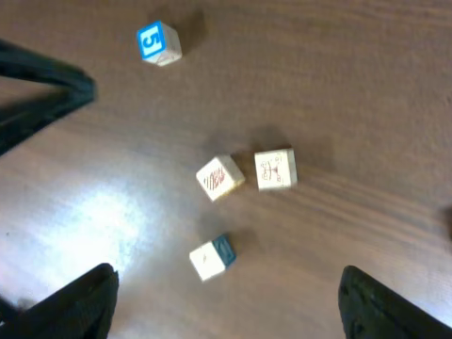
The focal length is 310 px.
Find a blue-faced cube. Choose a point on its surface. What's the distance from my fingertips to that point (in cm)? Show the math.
Where the fingertips would meet: at (225, 280), depth: about 9.5 cm
Blue-faced cube: at (156, 37), depth: about 30.0 cm
Forward = object depth - fingertip depth = 30.0 - 9.5 = 20.5 cm
Right of the fingertips: about -6.8 cm
Down from the fingertips: about -16.4 cm
Total distance = sqrt(forward^2 + right^2 + down^2) = sqrt(20.5^2 + (-6.8)^2 + (-16.4)^2) = 27.1 cm
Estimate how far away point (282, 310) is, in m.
0.31
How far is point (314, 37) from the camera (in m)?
0.27
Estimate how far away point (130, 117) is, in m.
0.36
